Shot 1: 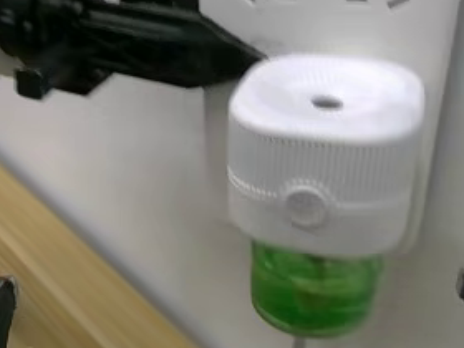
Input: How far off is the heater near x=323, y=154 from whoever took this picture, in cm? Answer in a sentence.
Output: It's 17.7 cm away.
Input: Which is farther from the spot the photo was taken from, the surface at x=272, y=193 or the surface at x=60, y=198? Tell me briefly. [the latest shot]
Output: The surface at x=60, y=198, I'd say.
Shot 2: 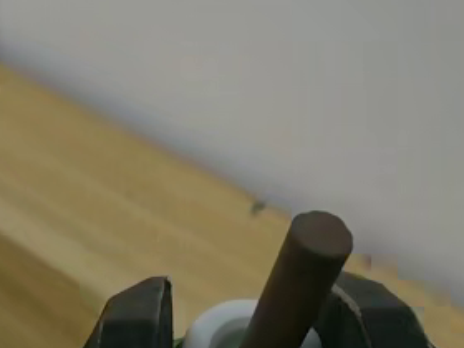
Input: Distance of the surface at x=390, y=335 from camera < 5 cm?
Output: no
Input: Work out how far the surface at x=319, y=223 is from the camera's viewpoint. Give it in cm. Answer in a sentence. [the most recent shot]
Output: It's 7.3 cm away.
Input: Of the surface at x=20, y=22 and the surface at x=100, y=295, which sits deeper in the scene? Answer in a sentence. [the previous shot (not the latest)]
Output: The surface at x=100, y=295 is further away.
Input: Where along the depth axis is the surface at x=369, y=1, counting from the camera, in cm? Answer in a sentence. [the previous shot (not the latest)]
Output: The camera is 21.8 cm from the surface at x=369, y=1.
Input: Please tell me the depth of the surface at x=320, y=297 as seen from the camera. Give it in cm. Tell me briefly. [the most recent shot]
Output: Looks like 7.4 cm.
